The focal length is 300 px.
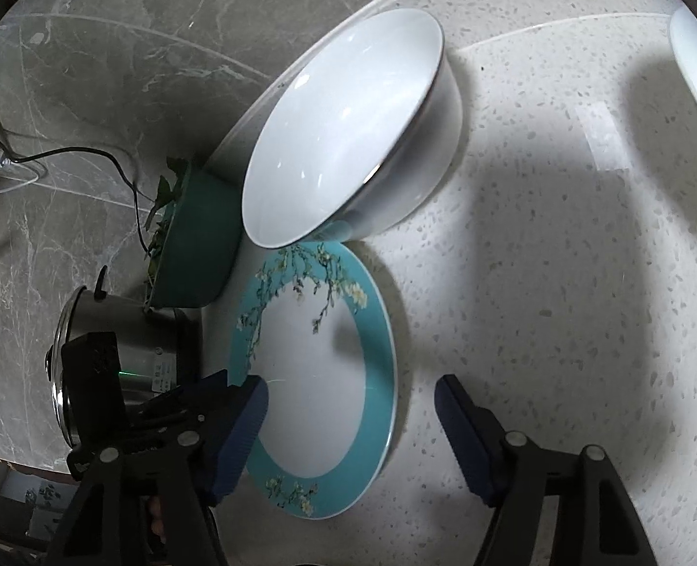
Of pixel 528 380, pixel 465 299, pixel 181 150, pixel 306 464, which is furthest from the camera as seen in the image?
pixel 181 150

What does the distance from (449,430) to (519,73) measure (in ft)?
0.566

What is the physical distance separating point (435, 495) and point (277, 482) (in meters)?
0.127

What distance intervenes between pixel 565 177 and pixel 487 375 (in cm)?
8.6

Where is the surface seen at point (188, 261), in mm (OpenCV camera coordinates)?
(-163, -24, 272)

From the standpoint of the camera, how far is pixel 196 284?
298 millimetres

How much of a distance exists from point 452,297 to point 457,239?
2.6 cm

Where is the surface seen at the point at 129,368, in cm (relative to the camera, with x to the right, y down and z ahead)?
(-28.0, 10.4, 29.3)

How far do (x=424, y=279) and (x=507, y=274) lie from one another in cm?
4.1

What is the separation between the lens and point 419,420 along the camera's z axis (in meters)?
0.122

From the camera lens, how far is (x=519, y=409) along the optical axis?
0.286 ft

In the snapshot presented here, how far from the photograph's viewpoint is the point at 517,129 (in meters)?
0.108

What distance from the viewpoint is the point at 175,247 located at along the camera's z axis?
254mm

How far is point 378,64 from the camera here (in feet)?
0.531

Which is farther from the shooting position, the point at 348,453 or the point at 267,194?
the point at 267,194

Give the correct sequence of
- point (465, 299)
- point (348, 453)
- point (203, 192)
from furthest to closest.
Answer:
point (203, 192) → point (348, 453) → point (465, 299)

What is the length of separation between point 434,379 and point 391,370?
21 mm

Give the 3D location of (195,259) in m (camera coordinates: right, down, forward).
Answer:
(-0.157, -0.026, 0.278)

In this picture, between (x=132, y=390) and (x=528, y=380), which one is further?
(x=132, y=390)

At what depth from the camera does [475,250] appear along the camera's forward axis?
11.8 centimetres

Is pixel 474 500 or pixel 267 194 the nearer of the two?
pixel 474 500

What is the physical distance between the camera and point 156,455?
0.063 metres

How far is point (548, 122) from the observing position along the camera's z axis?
9.6 centimetres
